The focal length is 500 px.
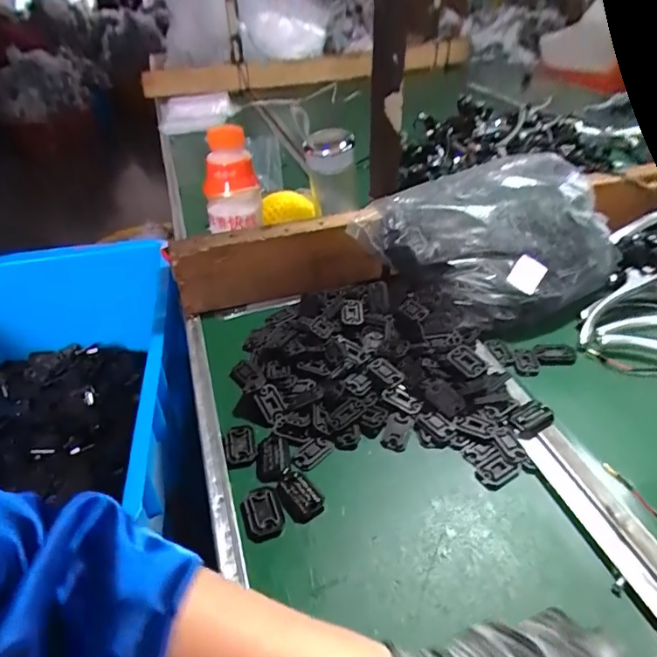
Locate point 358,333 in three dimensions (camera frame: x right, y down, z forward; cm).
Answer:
(3.3, 0.5, 55.1)

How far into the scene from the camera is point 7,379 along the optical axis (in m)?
0.87

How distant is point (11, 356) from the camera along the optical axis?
861mm

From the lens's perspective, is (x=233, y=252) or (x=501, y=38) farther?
(x=501, y=38)

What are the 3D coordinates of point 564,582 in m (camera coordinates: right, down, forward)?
(0.164, 0.176, 0.349)

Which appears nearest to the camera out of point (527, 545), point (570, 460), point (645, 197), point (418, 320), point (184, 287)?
point (527, 545)

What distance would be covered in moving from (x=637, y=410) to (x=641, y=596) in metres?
0.22

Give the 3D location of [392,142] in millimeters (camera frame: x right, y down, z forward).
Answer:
(78, -224, 606)

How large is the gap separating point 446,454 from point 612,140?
34.34 inches

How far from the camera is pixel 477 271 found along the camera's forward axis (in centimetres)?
54.1

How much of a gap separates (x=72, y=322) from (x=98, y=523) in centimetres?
66.5

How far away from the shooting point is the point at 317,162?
1.892ft

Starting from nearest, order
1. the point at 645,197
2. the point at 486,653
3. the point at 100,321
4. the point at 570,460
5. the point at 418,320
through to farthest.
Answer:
1. the point at 486,653
2. the point at 570,460
3. the point at 418,320
4. the point at 645,197
5. the point at 100,321

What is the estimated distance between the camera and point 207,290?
61.3 cm

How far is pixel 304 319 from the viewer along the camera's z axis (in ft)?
1.84

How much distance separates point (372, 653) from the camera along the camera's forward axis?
9.49 inches

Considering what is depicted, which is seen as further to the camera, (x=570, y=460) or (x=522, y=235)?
(x=522, y=235)

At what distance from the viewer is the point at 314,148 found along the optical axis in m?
0.58

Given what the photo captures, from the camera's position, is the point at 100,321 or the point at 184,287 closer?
the point at 184,287

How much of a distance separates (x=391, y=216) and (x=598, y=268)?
0.823 feet

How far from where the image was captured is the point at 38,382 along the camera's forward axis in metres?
0.84

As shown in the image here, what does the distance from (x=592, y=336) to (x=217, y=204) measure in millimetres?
449

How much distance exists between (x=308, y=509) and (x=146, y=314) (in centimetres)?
53.9
